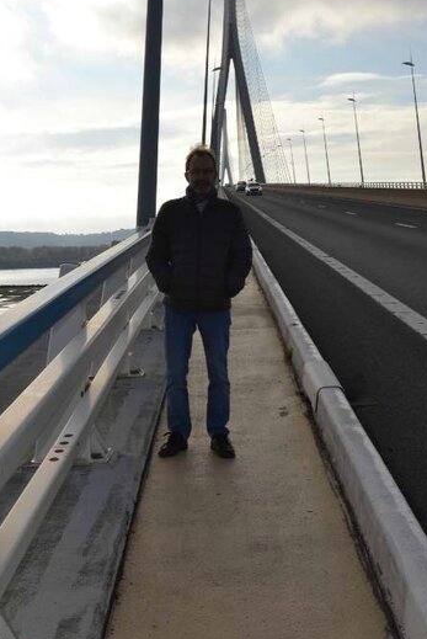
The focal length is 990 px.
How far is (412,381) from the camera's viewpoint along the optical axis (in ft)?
23.8

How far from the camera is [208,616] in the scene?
336 centimetres

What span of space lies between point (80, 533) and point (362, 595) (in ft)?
3.90

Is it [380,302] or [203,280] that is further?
[380,302]

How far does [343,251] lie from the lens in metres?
20.0

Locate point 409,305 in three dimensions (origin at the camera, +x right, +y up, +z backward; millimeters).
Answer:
(2241, 155, -11333)

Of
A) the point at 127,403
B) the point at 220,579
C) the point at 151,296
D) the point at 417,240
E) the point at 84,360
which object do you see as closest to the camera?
the point at 220,579

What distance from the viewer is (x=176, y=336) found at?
5.69m

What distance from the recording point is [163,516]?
4.39 m

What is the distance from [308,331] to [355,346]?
94 cm

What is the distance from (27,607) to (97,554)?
480mm

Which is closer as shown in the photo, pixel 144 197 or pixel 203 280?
pixel 203 280

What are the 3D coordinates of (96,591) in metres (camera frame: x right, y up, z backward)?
(-0.41, -0.95, -3.44)

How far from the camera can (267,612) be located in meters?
3.37

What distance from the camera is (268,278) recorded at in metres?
13.1

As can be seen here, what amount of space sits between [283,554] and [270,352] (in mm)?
4688

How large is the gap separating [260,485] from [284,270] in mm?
11859

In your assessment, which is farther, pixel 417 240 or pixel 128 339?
pixel 417 240

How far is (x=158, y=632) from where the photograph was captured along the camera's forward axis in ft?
10.7

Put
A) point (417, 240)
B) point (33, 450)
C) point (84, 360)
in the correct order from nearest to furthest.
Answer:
point (84, 360), point (33, 450), point (417, 240)

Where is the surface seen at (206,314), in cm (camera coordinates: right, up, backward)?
(-4, 3, -566)

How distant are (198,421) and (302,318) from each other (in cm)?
462

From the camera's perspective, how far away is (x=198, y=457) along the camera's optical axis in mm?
5357
